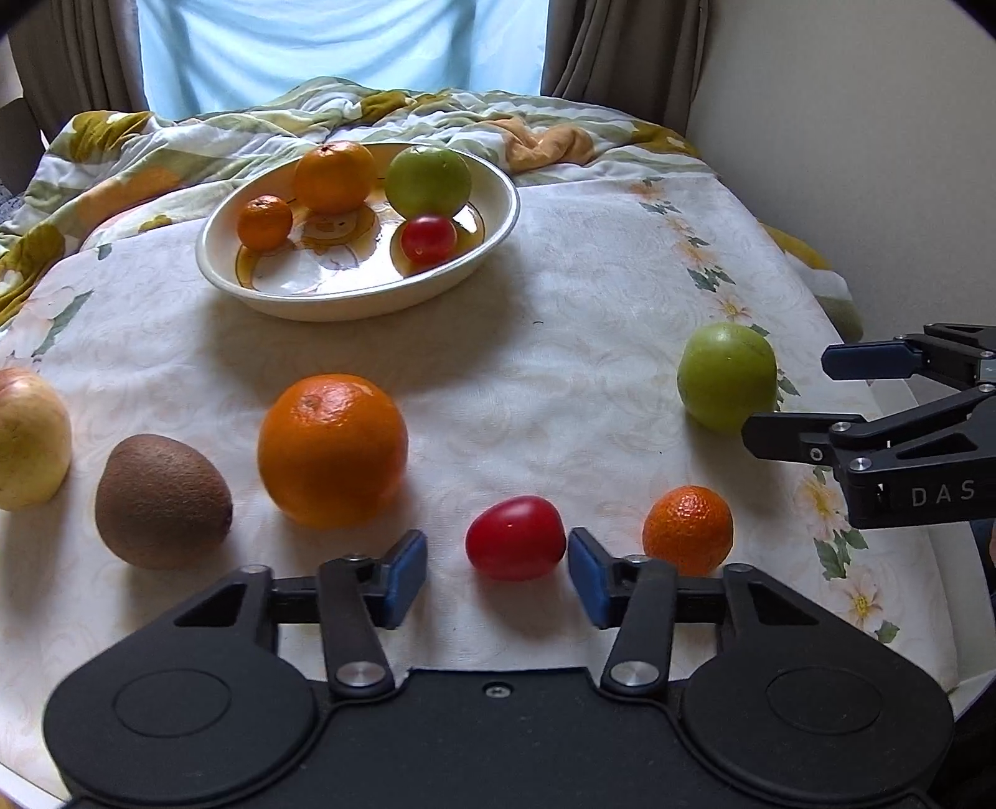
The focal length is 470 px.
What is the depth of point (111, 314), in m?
0.222
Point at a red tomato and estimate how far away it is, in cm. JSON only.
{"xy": [514, 539], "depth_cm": 14.9}
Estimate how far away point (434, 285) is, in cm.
21.0
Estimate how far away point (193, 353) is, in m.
0.207
